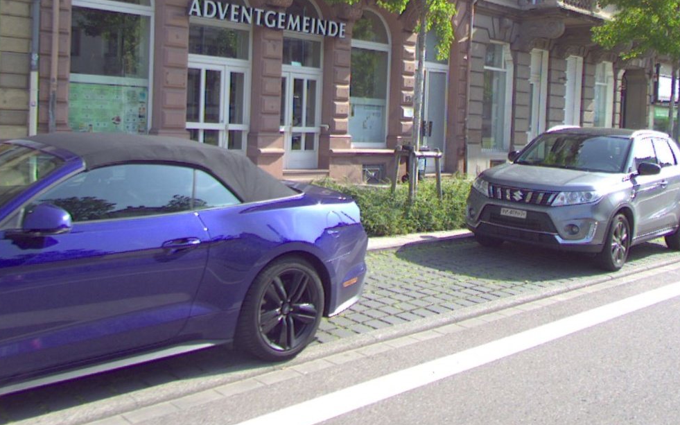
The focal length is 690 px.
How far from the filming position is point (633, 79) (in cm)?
2758

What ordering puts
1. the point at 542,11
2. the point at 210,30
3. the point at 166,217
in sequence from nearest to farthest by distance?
1. the point at 166,217
2. the point at 210,30
3. the point at 542,11

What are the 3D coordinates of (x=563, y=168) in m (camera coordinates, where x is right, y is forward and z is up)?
(2.68, 8.63, 0.54)

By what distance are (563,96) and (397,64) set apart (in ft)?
27.3

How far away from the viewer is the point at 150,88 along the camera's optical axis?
40.7 ft

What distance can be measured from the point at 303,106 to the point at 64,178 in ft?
38.4

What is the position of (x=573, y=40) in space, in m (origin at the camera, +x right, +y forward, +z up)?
(7.22, 21.85, 5.18)

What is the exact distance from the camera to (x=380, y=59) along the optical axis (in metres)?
17.3

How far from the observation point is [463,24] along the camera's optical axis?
18.4 metres

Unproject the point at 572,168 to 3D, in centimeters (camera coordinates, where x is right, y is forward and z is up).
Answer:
(277, 858, 53)

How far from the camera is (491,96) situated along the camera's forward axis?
24.3 meters

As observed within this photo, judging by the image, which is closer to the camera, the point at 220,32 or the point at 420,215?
the point at 420,215

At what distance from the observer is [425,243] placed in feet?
29.3

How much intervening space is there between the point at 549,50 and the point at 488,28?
3.65 m

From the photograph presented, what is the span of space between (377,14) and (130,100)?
23.8 feet

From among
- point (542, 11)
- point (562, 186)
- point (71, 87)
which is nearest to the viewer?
point (562, 186)

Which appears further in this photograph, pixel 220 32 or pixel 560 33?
pixel 560 33

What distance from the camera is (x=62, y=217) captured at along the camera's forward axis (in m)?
3.31

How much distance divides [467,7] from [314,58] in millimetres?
5305

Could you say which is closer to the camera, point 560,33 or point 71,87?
point 71,87

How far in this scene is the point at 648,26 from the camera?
17.5 metres

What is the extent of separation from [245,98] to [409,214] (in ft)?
18.6

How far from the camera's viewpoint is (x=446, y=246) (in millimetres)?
8980
